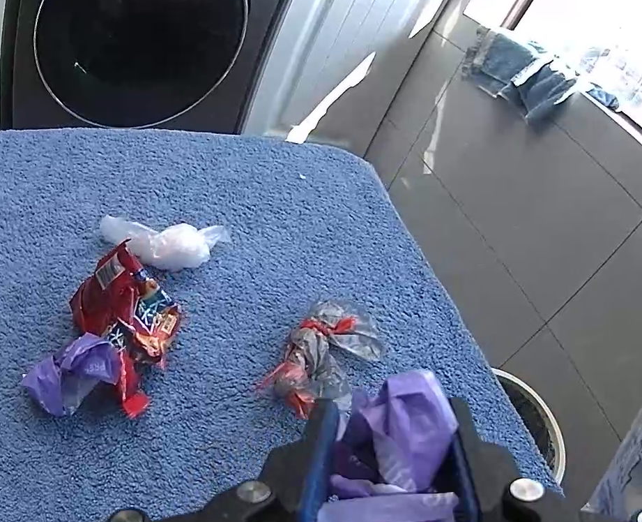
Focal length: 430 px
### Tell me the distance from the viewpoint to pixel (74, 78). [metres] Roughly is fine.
Roughly 0.78 m

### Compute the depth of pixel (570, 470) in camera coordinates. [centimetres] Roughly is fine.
Roughly 67 cm

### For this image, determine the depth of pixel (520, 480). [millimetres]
Roughly 71 mm

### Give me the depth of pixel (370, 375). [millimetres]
Roughly 317 mm

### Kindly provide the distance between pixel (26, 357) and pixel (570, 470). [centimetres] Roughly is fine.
Roughly 89 cm

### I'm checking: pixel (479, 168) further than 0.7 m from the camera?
Yes

